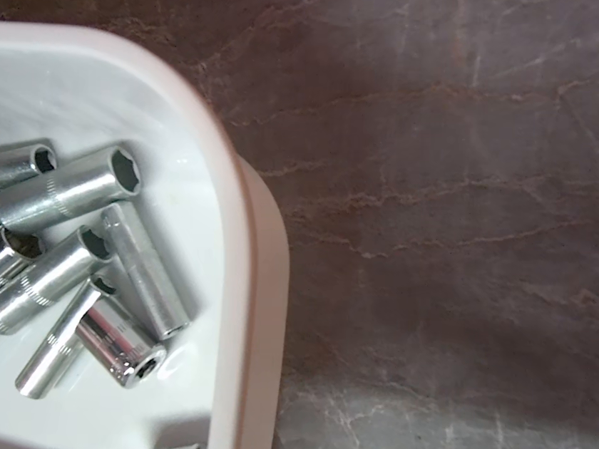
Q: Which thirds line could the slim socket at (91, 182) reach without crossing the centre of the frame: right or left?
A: left
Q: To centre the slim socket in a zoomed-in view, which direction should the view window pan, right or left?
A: left
